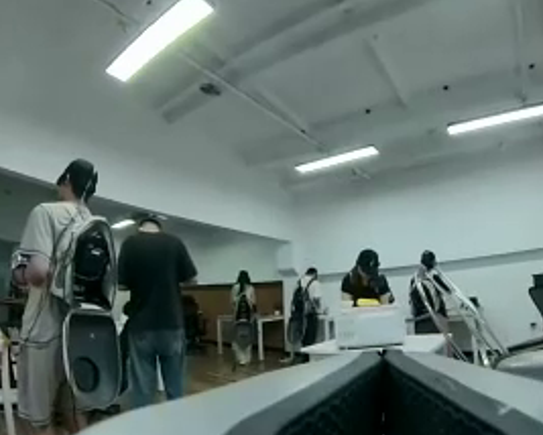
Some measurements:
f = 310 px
Input: Between the spot at pixel (485, 181) and the spot at pixel (283, 204), which is at greater depth? Use a full sentence.
Output: Of the spot at pixel (485, 181) and the spot at pixel (283, 204), the camera is farther from the spot at pixel (283, 204).
Input: Going by depth from the camera, is the spot at pixel (466, 145) the nearer one relative to the spot at pixel (517, 1)? Yes or no?
Output: No
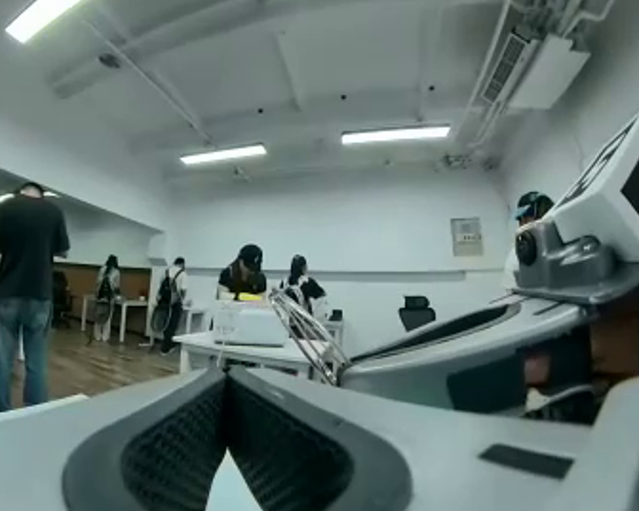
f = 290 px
Input: Going by depth from the camera, is the spot at pixel (406, 306) the nearer one relative to the spot at pixel (318, 139)? Yes or no?
Output: Yes
